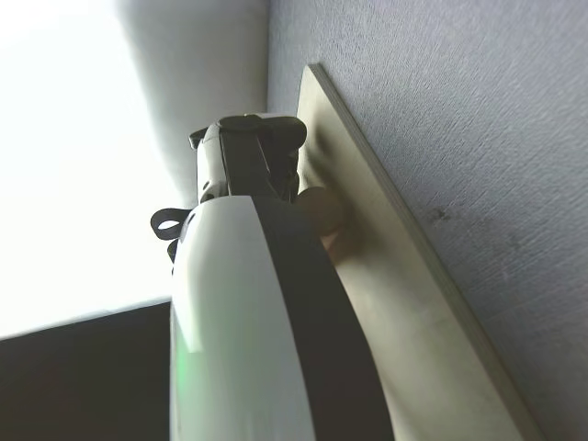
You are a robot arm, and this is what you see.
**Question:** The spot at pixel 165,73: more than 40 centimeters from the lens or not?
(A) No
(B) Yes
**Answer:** (A)

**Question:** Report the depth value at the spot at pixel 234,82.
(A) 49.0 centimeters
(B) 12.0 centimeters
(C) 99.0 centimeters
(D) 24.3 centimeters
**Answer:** (D)

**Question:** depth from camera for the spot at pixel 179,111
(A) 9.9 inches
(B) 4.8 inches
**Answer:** (A)

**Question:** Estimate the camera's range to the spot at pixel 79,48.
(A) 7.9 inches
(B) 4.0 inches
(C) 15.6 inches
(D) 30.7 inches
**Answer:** (A)

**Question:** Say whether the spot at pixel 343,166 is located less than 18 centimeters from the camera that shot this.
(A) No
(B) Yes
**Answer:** (B)

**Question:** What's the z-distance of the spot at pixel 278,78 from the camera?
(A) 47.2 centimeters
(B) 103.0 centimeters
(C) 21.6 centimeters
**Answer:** (C)

